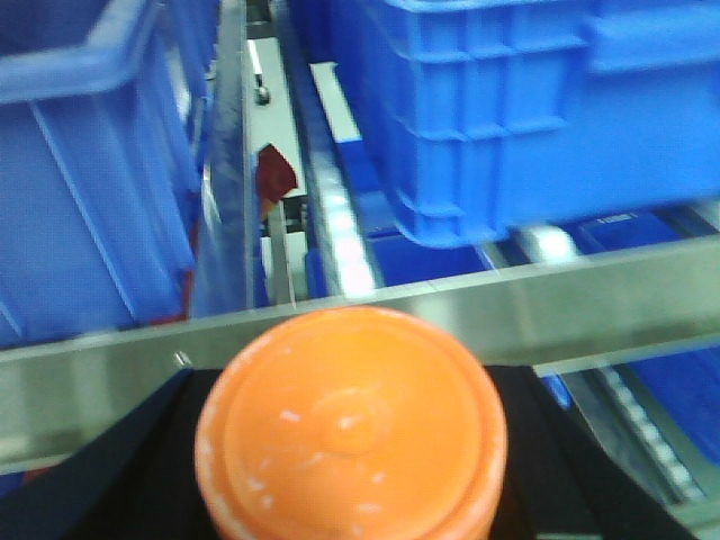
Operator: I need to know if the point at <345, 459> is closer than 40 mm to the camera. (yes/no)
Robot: No.
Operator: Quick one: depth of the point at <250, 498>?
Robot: 75 mm.
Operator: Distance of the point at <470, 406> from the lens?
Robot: 86 mm.
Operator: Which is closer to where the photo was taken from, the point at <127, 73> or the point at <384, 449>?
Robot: The point at <384, 449>.
